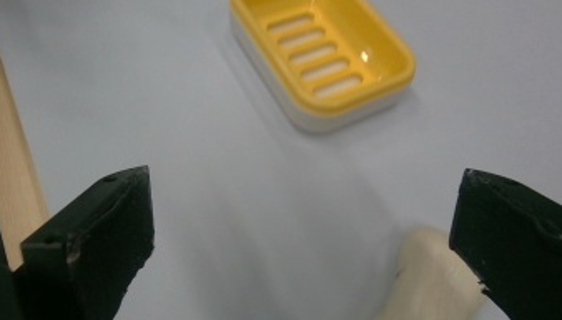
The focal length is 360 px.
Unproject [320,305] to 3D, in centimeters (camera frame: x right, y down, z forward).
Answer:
(2.2, 8.2, 20.1)

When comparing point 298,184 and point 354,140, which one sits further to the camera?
point 354,140

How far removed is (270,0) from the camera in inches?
11.27

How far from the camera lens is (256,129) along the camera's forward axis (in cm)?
25.1

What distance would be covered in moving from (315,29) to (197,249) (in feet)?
0.63

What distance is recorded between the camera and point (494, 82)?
0.990 feet

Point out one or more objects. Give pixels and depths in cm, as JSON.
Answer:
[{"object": "soap dish", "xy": [321, 45], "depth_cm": 28.2}]

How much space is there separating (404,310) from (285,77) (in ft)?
0.49

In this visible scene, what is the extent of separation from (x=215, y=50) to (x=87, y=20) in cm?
10.5

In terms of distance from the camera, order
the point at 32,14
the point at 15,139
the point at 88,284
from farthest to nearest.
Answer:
the point at 32,14
the point at 15,139
the point at 88,284

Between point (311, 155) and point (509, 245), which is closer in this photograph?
point (509, 245)

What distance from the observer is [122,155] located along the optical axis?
0.751 ft

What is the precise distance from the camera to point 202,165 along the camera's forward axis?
0.23 m

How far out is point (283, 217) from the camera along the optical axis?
22.3cm

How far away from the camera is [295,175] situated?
9.38 inches

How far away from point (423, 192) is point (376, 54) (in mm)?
105

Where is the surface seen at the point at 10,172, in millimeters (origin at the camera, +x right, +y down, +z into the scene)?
(-167, 8, 215)

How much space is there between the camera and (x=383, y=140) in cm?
26.0
